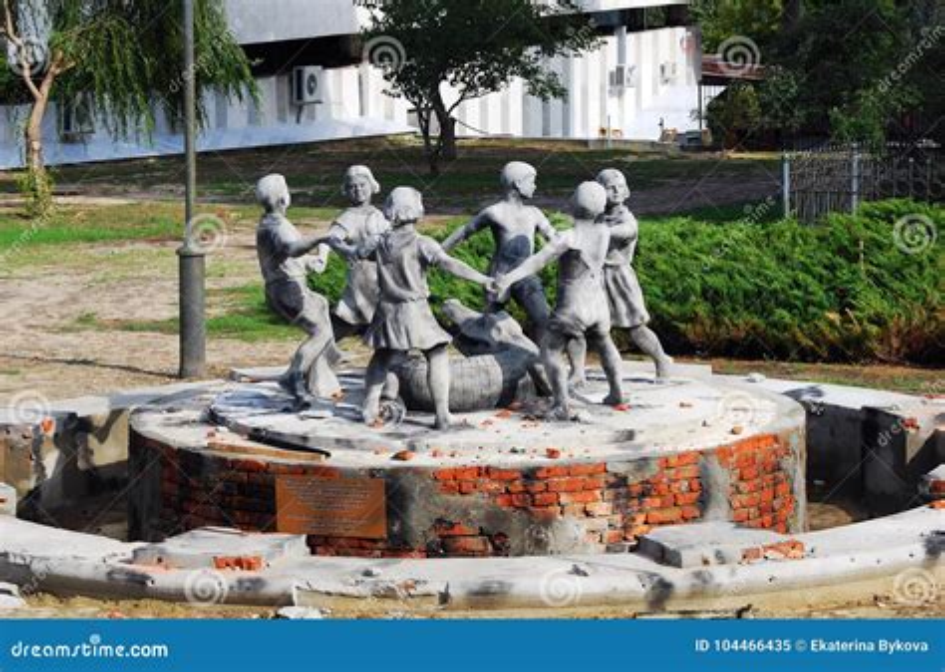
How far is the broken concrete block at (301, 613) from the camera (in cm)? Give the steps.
Edges: (275, 613), (326, 613)
Real size ≈ 25.7 cm
Size in pixels = 326 − 275 = 51 px
Focal length ≈ 2270 px
Distance from the camera = focal length × real size ÷ size in pixels = 2270 × 25.7 ÷ 51 = 1143.9 cm
